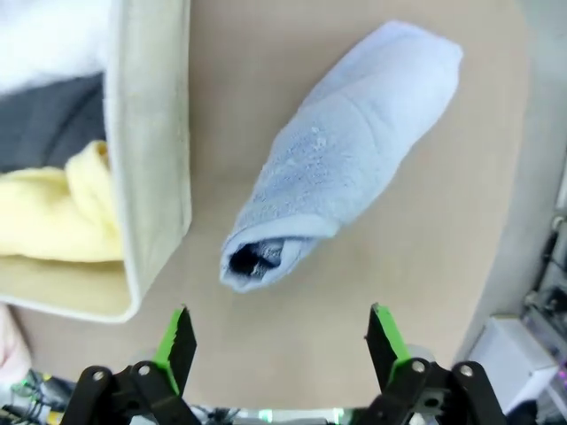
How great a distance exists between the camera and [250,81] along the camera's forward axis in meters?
0.266

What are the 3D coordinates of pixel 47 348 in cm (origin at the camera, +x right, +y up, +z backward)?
(-37.7, -20.4, -38.5)

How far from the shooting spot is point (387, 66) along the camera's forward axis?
198 mm

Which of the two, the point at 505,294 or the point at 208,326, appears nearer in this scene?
the point at 208,326

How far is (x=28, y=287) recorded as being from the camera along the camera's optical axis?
206 millimetres

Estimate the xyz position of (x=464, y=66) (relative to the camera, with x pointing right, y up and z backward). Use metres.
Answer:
(0.181, 0.154, -0.261)

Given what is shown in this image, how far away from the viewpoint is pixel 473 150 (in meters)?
0.293

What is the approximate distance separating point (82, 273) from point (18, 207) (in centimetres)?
8.0

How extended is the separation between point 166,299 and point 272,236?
27.9 cm

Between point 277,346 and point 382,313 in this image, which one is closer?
point 382,313

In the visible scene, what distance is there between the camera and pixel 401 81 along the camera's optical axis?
184mm

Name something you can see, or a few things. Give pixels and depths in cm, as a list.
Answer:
- light blue cone-folded towel (346, 150): 14.2 cm

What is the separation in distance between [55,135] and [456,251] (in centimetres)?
41.7

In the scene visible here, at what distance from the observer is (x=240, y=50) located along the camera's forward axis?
0.256 meters

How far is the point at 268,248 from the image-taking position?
0.395 ft

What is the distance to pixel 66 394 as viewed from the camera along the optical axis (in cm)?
60.8

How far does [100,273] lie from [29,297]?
0.224 feet
